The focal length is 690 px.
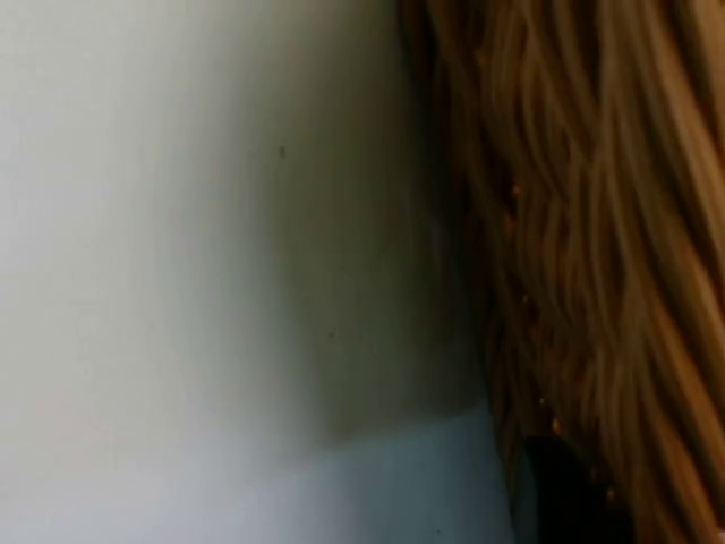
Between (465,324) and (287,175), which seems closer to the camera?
(287,175)

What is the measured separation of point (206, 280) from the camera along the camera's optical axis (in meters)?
0.11

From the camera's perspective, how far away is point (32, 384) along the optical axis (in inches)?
3.98

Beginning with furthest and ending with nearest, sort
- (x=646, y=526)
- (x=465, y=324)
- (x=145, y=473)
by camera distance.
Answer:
1. (x=465, y=324)
2. (x=145, y=473)
3. (x=646, y=526)

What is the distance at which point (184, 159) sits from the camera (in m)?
0.11

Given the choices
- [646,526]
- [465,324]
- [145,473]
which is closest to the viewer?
[646,526]

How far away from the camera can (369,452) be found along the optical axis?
14.4 centimetres

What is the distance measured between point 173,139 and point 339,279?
0.04 meters

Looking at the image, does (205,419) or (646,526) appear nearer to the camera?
(646,526)

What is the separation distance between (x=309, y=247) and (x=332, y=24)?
3.8 centimetres

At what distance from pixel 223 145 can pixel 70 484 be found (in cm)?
5.8

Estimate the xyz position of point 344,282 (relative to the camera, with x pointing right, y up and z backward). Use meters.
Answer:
(-0.004, 0.000, -0.131)

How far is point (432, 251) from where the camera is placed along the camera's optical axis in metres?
0.14

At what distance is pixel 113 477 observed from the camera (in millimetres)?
112

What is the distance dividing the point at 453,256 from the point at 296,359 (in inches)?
1.62

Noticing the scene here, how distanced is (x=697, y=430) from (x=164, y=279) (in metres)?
0.08

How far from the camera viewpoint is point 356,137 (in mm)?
125

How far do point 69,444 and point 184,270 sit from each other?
3.1 centimetres

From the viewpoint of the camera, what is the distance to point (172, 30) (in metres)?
0.10

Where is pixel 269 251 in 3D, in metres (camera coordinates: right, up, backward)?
(-0.017, 0.006, -0.119)

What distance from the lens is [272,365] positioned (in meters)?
0.12

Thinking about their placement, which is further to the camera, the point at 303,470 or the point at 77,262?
the point at 303,470

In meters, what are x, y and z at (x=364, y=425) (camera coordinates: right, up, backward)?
(0.000, -0.029, -0.142)
